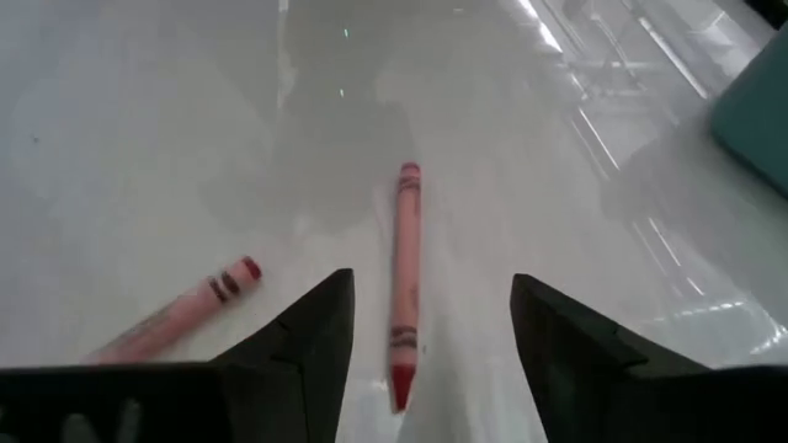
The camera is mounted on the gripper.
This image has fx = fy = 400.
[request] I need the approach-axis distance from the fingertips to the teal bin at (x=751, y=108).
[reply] 129 mm
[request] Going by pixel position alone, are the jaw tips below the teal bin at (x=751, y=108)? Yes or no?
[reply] Yes
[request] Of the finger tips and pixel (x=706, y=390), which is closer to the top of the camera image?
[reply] The finger tips
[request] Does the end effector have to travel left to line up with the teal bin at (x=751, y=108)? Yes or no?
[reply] No
